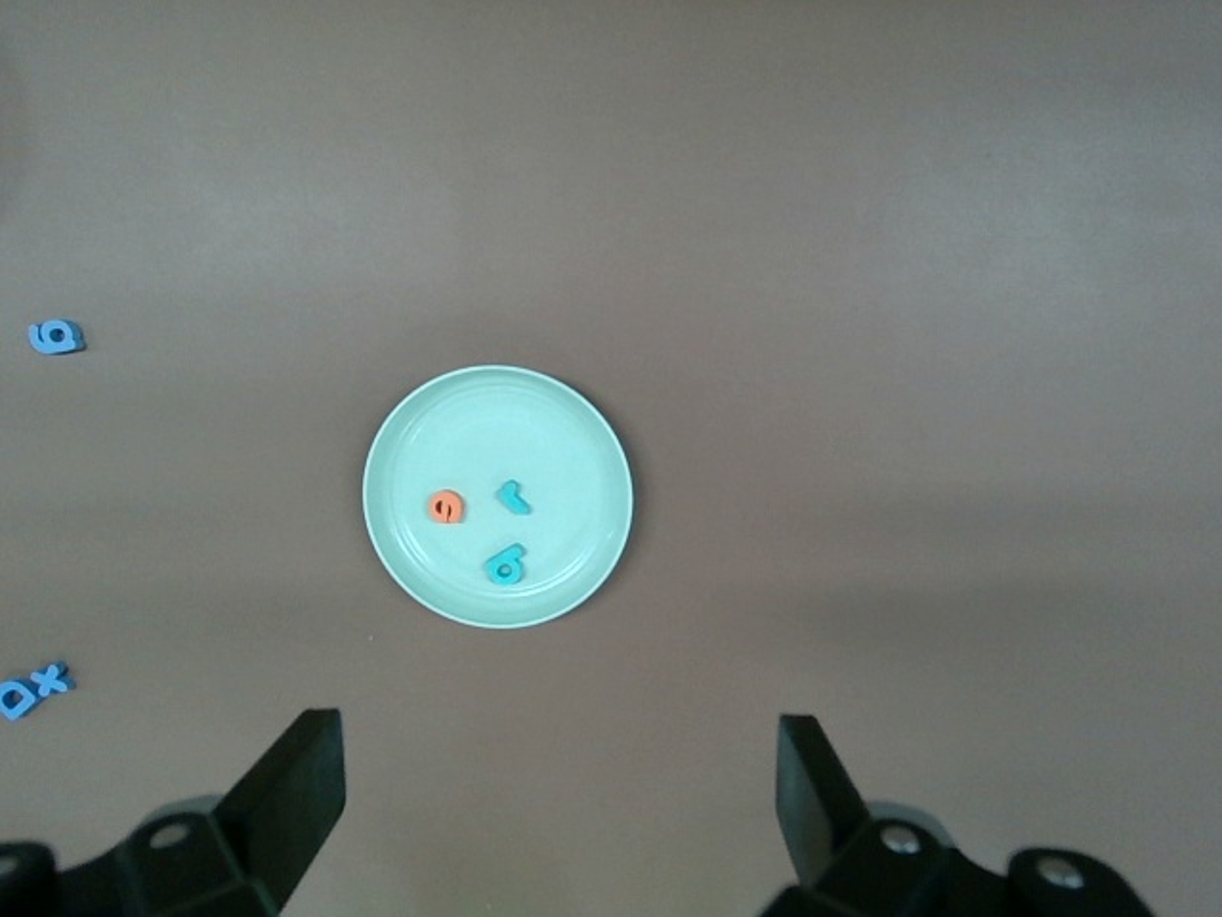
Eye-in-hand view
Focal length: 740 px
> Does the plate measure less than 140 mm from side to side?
No.
